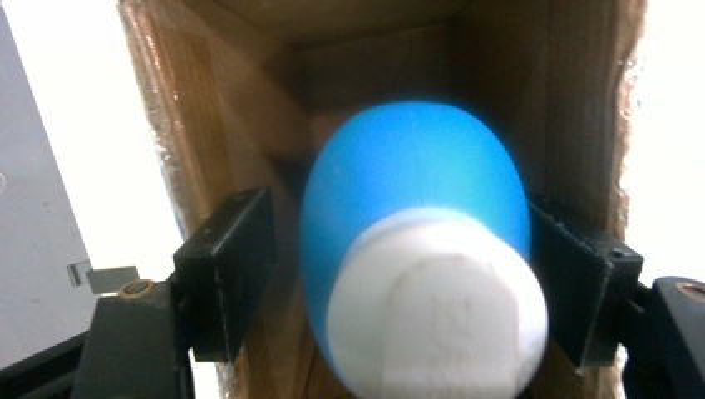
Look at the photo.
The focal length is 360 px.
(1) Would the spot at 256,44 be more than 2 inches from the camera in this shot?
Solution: Yep.
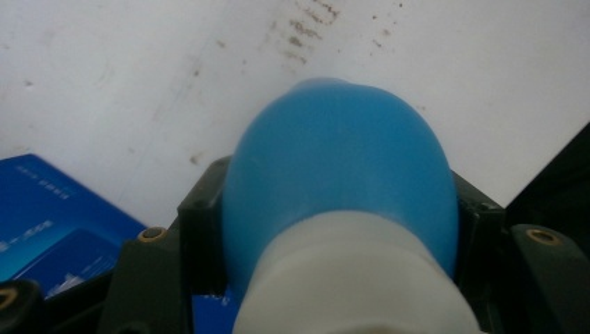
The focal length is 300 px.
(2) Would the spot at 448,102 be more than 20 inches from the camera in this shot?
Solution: Nope.
